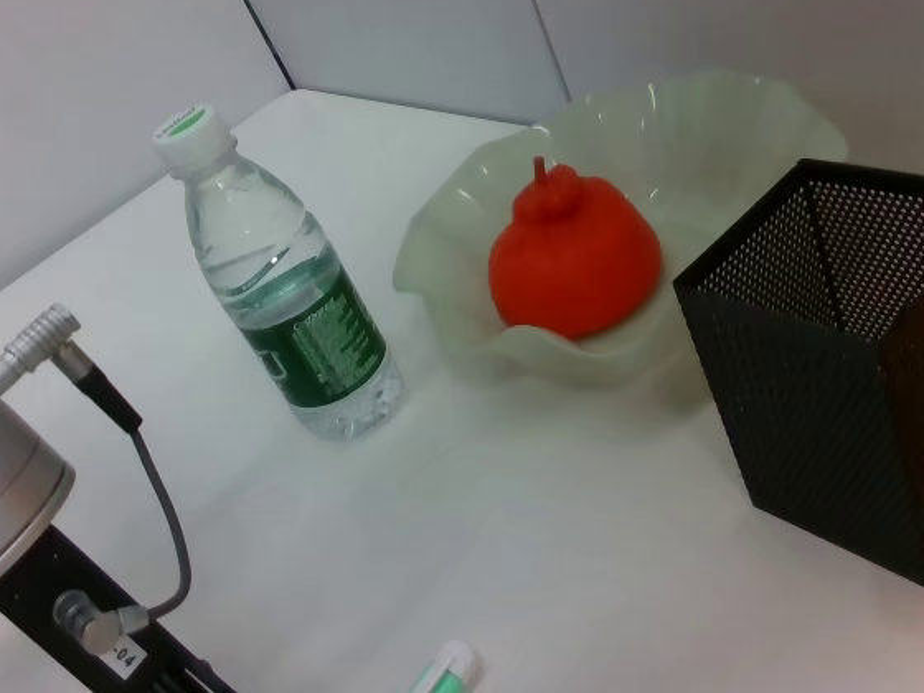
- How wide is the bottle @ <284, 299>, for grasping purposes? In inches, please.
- About 2.3 in
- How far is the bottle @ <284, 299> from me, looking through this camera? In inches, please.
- About 17.9 in
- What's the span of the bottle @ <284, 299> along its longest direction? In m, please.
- About 0.178 m
